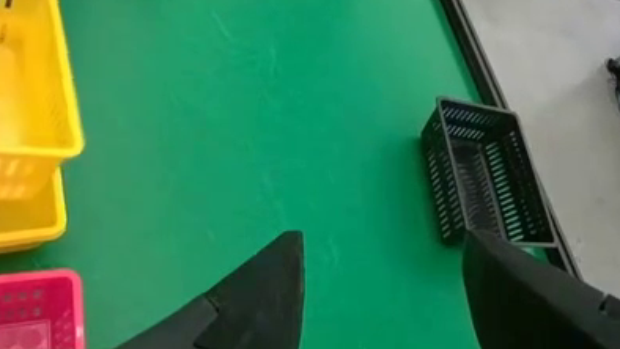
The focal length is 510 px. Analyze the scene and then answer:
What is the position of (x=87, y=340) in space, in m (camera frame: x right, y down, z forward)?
(-0.144, 0.107, 0.336)

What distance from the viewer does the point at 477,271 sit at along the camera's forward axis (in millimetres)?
96

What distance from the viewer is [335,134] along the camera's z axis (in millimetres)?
497

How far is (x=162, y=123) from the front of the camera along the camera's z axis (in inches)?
16.67

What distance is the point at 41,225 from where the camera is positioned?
1.048 ft

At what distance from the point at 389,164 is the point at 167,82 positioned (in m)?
0.225

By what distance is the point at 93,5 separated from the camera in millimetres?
444

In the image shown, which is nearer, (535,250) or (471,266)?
(471,266)

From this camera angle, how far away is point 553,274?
0.080 metres

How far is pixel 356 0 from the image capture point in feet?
1.961

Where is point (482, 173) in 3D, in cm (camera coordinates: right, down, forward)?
(19.2, -0.1, 55.4)

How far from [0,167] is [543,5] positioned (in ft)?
8.970

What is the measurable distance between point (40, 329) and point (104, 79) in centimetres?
20.0

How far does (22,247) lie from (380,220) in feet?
0.943

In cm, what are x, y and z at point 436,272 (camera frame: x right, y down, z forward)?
(12.0, 9.2, 47.5)

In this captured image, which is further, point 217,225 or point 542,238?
point 542,238

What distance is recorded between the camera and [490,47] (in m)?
2.122

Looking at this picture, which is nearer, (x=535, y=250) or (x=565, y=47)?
(x=535, y=250)

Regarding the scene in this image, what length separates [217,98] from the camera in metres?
0.457

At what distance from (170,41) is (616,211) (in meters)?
2.070

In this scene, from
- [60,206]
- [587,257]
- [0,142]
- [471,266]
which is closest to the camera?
[471,266]

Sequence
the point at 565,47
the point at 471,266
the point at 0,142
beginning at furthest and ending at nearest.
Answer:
the point at 565,47
the point at 0,142
the point at 471,266

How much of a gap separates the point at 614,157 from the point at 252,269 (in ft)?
8.121
